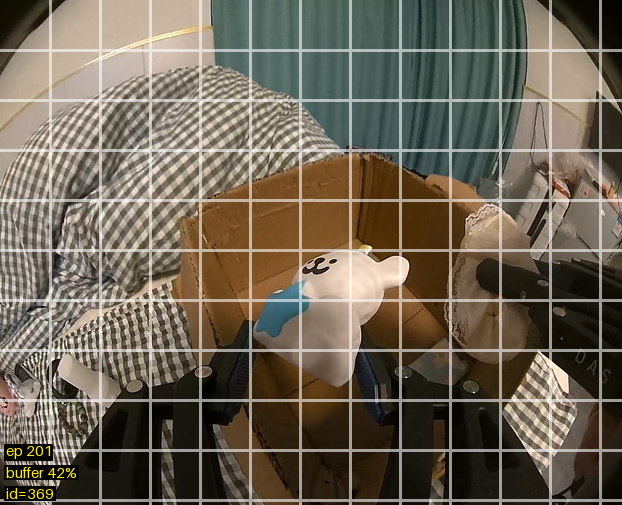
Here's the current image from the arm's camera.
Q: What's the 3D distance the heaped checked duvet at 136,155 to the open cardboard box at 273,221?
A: 9.3 inches
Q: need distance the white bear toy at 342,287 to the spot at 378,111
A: 77.0 inches
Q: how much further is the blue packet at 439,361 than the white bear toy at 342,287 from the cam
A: 4.9 inches
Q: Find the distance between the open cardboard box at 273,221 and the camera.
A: 11.0 inches
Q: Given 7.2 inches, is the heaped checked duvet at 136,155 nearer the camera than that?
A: no
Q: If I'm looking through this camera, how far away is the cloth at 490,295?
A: 4.0 inches
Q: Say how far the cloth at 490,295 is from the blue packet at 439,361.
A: 5.8 inches
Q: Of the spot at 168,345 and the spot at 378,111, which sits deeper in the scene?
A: the spot at 378,111
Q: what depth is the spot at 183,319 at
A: 11.8 inches
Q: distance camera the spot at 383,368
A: 3.1 inches
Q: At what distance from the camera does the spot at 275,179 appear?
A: 9.8 inches
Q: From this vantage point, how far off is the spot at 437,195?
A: 8.4 inches
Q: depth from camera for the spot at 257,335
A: 3.7 inches
